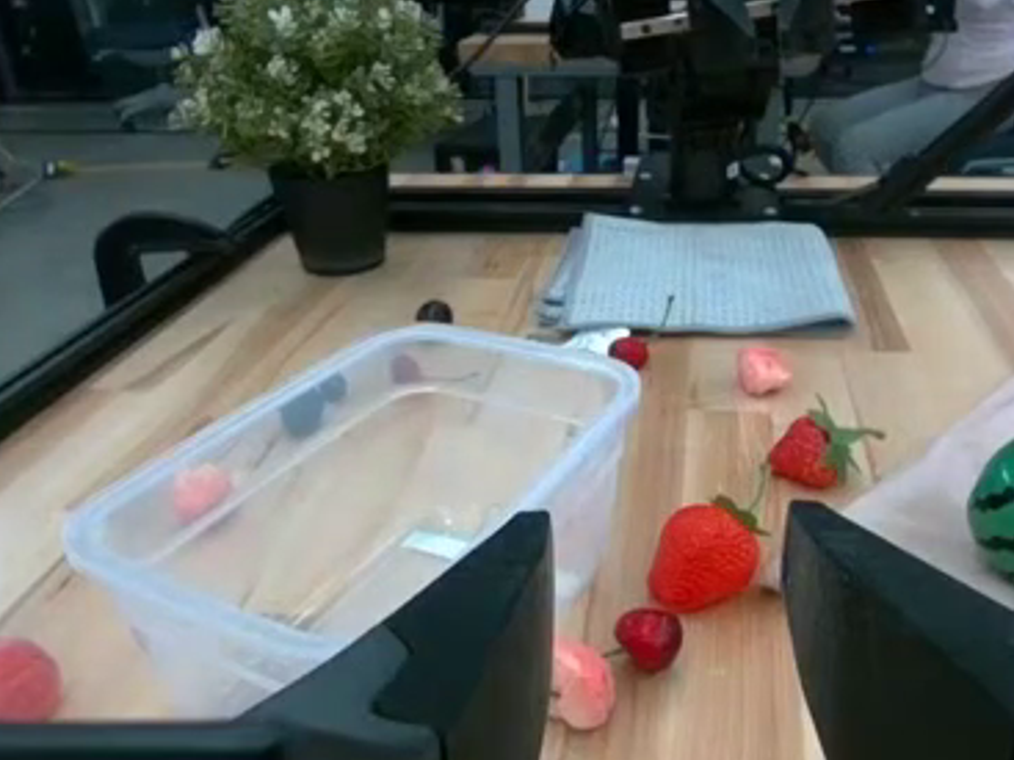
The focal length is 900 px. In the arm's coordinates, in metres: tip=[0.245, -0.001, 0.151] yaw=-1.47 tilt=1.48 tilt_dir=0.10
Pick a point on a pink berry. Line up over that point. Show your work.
Pink berry: pixel (4, 681)
Where the gripper would land: below the image
Error right in the image ≈ -0.199 m
Error up in the image ≈ 0.128 m
Image right, in the arm's axes = (cos(yaw), sin(yaw)) = (cos(-1.47), sin(-1.47)) = (0.101, -0.995)
Image up, in the arm's axes = (-sin(yaw), cos(yaw)) = (0.995, 0.101)
Move = error right × image right + error up × image up = -0.199 × (0.101, -0.995) + 0.128 × (0.995, 0.101) = (0.107, 0.211) m
New position = tip + move = (0.245, -0.001) + (0.107, 0.211) = (0.352, 0.210) m
Distance to move = √(0.107² + 0.211²) = 0.237 m
Lined up before moving (within 0.02 m)? 0.237 ≥ 0.02, so no
